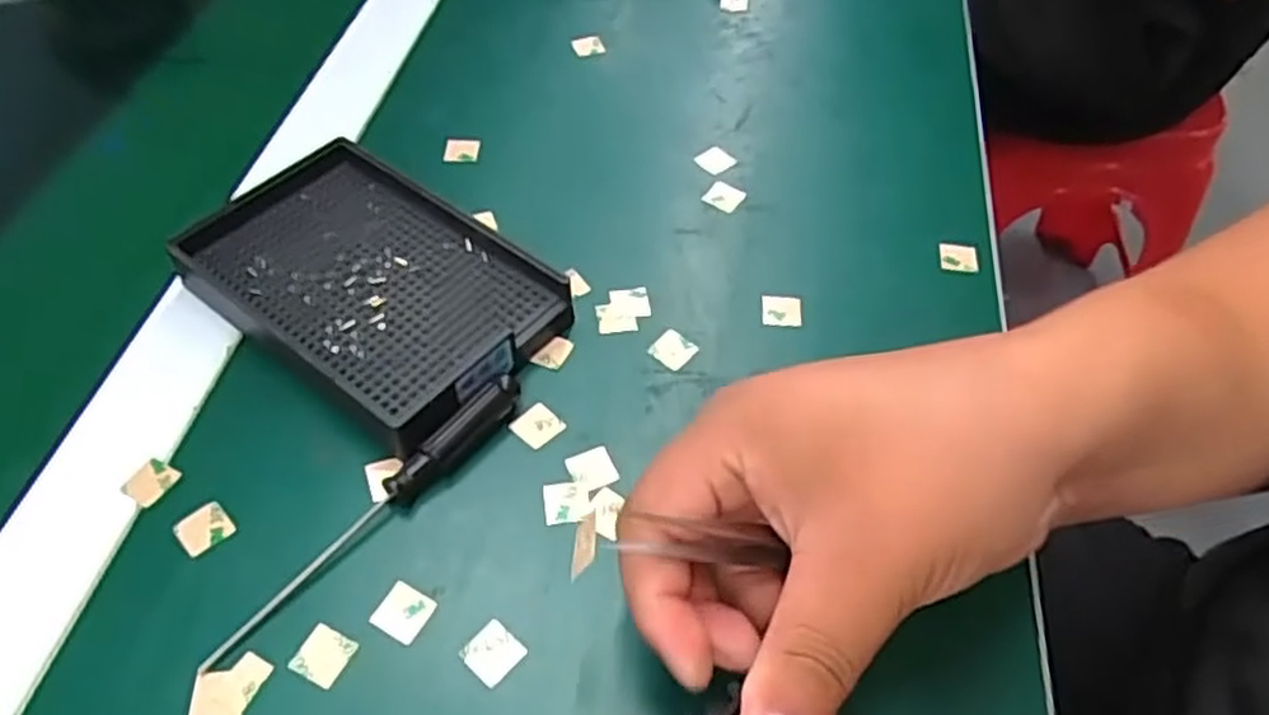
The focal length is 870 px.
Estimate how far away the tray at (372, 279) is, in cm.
34.7
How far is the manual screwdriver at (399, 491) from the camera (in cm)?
29.0
